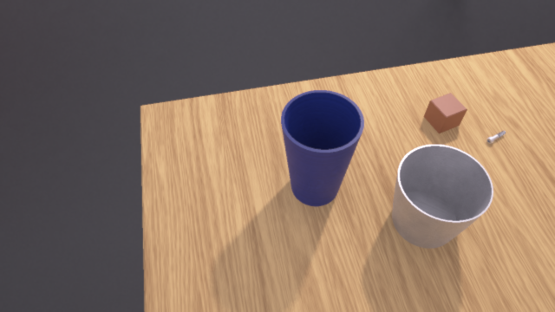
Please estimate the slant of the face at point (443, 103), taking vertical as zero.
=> 90 degrees
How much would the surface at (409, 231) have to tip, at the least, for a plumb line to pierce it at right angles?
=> 82 degrees
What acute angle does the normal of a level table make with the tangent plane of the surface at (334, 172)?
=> 6 degrees
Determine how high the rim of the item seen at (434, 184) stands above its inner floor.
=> 2.7 in
